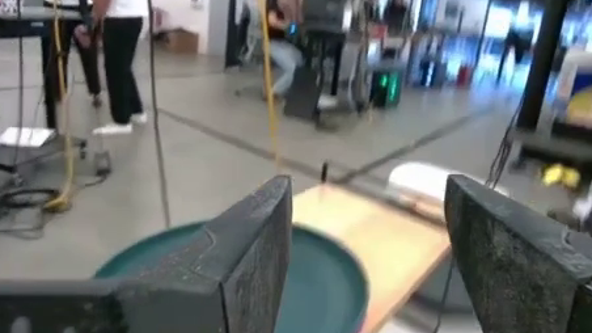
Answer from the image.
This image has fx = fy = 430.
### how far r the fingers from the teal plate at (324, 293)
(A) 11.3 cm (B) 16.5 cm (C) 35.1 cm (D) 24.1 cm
(D) 24.1 cm

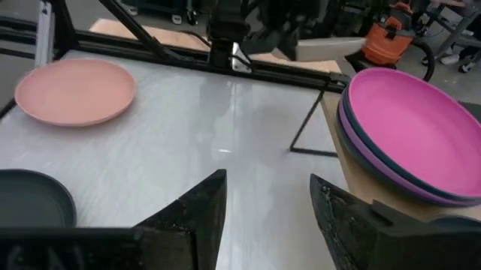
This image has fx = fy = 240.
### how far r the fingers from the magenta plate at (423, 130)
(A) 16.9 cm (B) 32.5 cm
(B) 32.5 cm

